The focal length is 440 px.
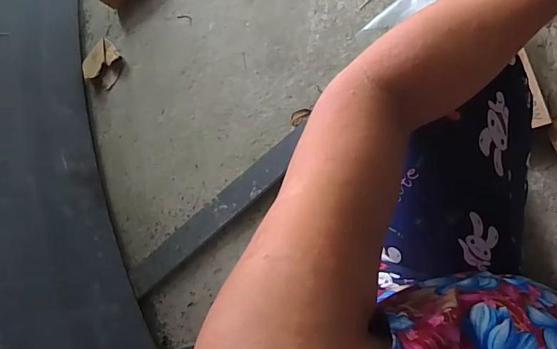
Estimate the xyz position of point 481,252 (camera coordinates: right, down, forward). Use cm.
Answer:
(18.9, 8.2, 39.0)

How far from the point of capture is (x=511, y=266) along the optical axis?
40.7 cm

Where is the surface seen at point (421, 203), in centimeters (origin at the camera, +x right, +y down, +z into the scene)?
(12.8, 2.8, 38.6)

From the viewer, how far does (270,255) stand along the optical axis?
22.9 centimetres

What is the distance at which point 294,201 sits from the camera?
0.256 m

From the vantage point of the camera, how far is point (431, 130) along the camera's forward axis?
351 mm

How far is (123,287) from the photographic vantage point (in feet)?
2.878

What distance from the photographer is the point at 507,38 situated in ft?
0.927

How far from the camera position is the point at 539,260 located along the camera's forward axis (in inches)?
23.70

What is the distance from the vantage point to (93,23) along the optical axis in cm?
108.8

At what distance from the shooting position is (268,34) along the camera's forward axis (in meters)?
0.845
